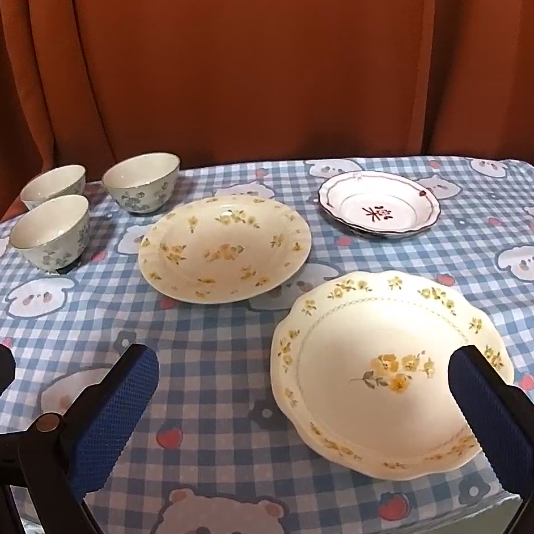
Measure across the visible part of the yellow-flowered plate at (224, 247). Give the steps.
Physical size: about 20.3 cm
Opposite edges: (138, 258), (310, 239)
Size in the image = sqrt((310 - 138)^2 + (258 - 239)^2) = 173 px
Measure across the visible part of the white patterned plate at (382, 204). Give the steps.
Physical size: about 17.5 cm
Opposite edges: (319, 191), (439, 215)
Size in the image = sqrt((439 - 319)^2 + (215 - 191)^2) = 122 px
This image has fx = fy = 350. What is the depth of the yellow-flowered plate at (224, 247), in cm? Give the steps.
Distance from the camera = focal length * physical size / size in the image = 350 * 20.3 / 173 = 41.1 cm
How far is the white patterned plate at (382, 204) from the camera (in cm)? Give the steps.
Distance from the camera = focal length * physical size / size in the image = 350 * 17.5 / 122 = 50.2 cm
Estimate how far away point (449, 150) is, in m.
0.68
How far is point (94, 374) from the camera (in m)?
0.28
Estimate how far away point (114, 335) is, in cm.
32.2
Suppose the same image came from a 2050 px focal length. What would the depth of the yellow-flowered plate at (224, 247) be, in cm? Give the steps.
Distance from the camera = focal length * physical size / size in the image = 2050 * 20.3 / 173 = 240.5 cm
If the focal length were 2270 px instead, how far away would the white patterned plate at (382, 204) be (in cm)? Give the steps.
Distance from the camera = focal length * physical size / size in the image = 2270 * 17.5 / 122 = 325.6 cm
